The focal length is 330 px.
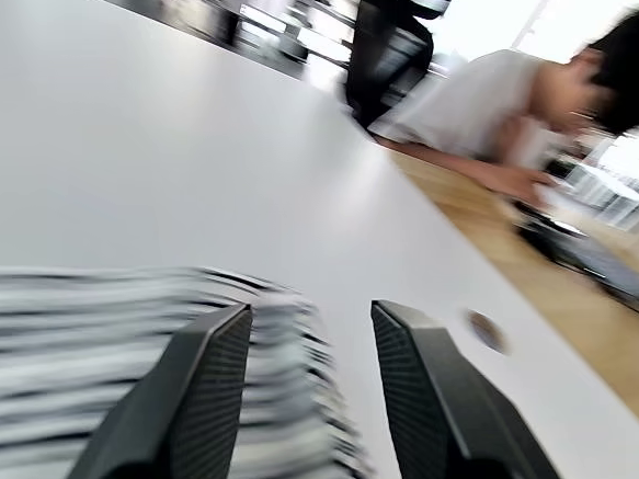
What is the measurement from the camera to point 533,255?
560mm

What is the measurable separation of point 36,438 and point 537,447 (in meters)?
0.159

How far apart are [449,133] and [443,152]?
5.2 cm

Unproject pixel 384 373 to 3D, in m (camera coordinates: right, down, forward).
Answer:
(0.018, 0.036, 0.087)

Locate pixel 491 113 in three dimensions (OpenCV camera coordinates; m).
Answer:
(0.434, -0.315, 0.869)

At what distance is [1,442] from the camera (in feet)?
0.363

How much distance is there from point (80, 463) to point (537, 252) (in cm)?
68.8

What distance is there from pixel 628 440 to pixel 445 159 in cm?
69.6

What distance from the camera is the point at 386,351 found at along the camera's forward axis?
0.279 feet

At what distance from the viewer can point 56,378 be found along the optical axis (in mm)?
136

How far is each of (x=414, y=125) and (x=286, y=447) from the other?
86.6 centimetres

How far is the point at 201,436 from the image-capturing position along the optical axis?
0.060 metres

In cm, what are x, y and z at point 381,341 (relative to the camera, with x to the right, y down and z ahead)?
(1.7, 2.8, 8.9)

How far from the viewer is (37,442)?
115mm

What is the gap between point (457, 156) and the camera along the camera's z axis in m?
0.884

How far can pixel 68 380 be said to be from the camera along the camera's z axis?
0.137 metres

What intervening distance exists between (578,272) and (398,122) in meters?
0.530

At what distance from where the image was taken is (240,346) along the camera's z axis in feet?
0.285
